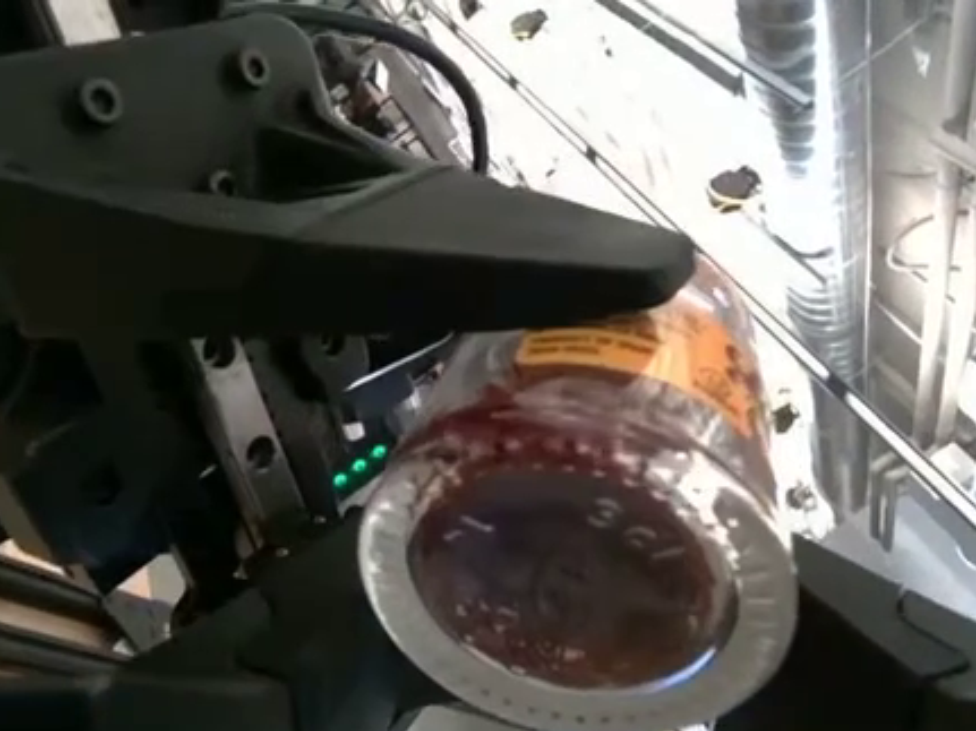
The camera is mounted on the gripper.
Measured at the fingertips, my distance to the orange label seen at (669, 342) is 4 centimetres.
